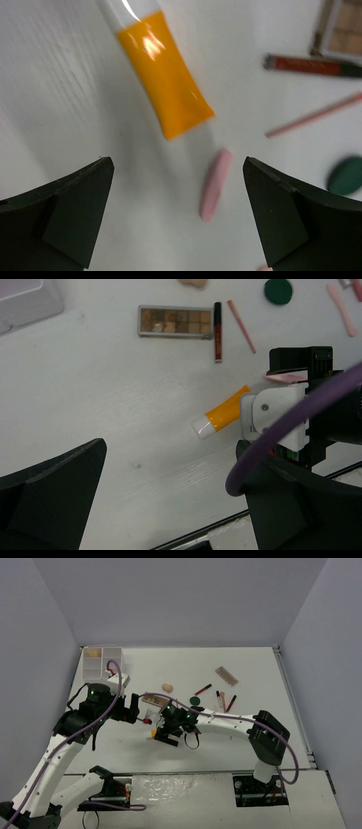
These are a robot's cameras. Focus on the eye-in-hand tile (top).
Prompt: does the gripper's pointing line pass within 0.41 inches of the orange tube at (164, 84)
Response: nope

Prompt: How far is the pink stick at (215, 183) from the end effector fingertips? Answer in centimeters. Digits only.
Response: 8.1

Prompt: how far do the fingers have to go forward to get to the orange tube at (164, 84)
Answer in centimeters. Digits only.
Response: 5.9

